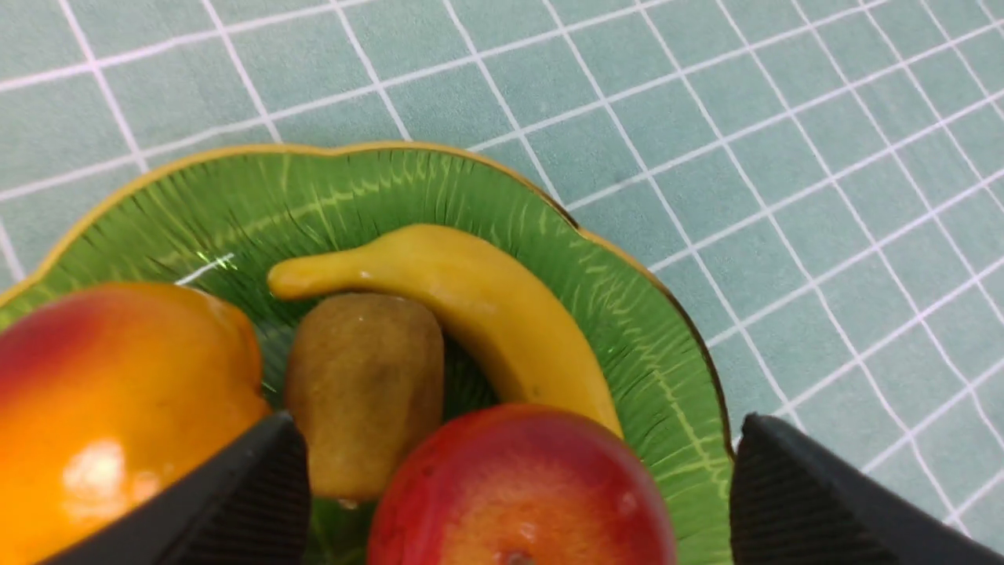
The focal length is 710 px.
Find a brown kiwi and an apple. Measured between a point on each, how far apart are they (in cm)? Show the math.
Brown kiwi: at (364, 385), depth ≈ 20.6 cm
Apple: at (521, 487), depth ≈ 16.3 cm
Gap across the image ≈ 4.8 cm
Depth gap = 20.6 − 16.3 = 4.3 cm
Distance = √(gap across the image² + depth gap²) = √(4.8² + 4.3²) = 6.4 cm
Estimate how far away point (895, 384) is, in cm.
33.6
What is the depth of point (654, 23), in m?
0.364
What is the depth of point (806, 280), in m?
0.340
